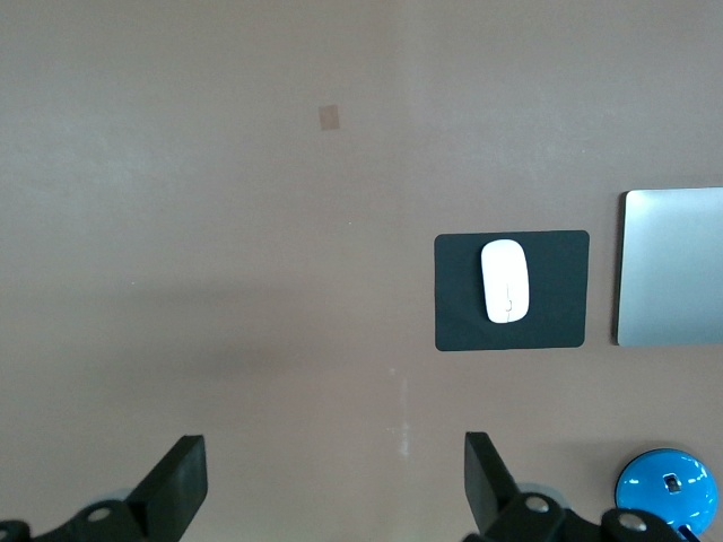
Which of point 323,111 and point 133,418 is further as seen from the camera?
point 133,418

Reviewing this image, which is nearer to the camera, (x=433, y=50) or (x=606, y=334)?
(x=433, y=50)

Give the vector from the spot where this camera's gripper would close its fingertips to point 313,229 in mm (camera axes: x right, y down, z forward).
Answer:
(-58, -124, 418)

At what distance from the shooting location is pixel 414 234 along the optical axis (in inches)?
22.98

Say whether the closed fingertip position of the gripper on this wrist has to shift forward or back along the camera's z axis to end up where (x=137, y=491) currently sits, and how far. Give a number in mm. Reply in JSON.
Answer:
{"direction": "back", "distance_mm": 48}

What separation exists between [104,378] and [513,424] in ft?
1.933

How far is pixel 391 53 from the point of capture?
0.546m

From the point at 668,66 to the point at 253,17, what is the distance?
523 millimetres

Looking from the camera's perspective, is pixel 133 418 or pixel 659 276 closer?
pixel 659 276

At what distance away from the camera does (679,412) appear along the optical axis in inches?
24.54

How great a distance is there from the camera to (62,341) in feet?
2.003

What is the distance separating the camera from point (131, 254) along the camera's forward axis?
59.0cm

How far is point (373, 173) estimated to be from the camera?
0.570m

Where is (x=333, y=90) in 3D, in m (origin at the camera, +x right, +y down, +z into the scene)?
(-0.040, -0.235, 0.553)

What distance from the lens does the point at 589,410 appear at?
62.4cm

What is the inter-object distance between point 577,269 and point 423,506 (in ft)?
1.349

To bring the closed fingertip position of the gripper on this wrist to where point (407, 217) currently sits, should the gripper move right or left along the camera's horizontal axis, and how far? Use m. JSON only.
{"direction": "right", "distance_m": 0.066}

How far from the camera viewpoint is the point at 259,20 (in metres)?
0.540

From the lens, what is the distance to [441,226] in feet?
1.909

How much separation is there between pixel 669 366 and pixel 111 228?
2.605 feet

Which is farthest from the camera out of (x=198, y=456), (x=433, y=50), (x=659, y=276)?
(x=659, y=276)

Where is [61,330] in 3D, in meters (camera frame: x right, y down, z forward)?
(-0.425, 0.076, 0.608)

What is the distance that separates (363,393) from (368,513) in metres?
0.192

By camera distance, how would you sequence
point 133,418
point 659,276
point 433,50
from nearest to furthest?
point 433,50 → point 659,276 → point 133,418

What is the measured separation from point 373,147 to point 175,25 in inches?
11.35

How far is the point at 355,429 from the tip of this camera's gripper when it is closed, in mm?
492

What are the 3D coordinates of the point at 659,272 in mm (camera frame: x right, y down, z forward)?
(397, -4, 587)
